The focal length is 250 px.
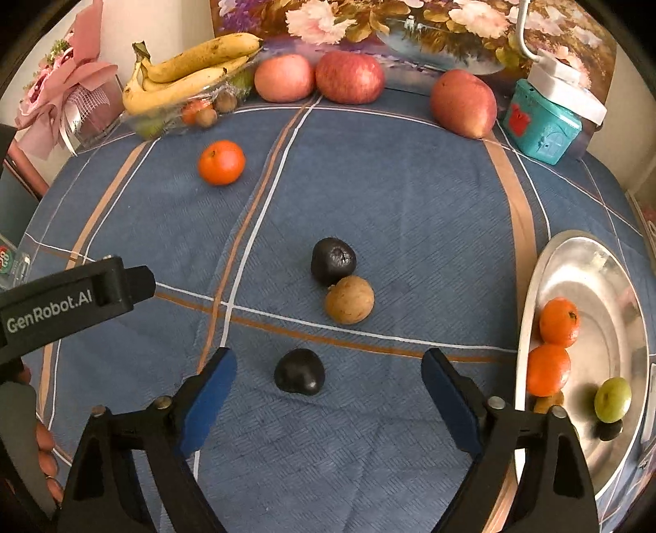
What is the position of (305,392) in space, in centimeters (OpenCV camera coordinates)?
(-1.1, 5.5, 11.5)

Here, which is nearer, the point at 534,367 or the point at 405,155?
the point at 534,367

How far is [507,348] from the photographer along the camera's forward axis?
126 mm

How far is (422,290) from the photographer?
0.143 m

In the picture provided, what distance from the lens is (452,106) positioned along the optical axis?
0.176m

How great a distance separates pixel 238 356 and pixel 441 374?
4.23 inches

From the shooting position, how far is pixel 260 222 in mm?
169

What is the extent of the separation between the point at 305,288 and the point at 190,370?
8.9 centimetres

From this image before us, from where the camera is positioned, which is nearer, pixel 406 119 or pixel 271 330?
pixel 271 330

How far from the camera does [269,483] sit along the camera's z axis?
105mm

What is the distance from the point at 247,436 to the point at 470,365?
0.442 feet

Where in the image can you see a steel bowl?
(615, 262)

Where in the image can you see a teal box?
(540,122)

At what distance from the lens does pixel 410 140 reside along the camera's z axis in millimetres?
194

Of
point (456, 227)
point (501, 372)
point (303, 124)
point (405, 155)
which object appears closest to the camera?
point (501, 372)

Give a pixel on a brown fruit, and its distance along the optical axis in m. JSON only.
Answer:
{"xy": [349, 300], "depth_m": 0.124}

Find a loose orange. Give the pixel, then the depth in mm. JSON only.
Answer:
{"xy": [221, 162], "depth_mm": 165}

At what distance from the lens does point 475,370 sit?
0.405 feet

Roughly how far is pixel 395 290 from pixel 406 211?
0.058m

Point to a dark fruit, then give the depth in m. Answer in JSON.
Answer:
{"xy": [300, 372], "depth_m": 0.115}

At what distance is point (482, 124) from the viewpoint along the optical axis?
0.573ft

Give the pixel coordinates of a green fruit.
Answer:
[613,399]

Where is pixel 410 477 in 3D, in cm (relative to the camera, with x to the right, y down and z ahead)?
(4.7, 10.9, 10.3)
